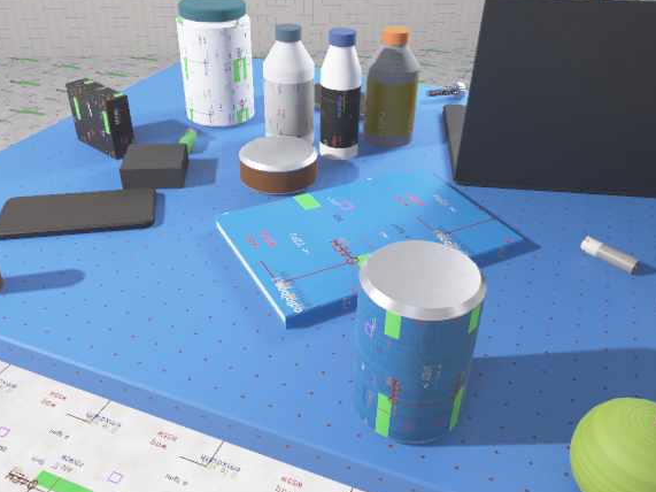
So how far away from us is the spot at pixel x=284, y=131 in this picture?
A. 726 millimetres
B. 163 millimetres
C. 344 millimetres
A
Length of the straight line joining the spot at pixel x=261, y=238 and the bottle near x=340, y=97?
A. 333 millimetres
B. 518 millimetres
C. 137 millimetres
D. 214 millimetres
D
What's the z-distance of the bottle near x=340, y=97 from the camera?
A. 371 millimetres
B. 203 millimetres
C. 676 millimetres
C
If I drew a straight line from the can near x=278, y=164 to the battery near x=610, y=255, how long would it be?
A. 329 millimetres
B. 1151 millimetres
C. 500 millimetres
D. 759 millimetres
A
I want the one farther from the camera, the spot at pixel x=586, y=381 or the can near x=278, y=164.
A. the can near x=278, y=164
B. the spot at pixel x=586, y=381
A
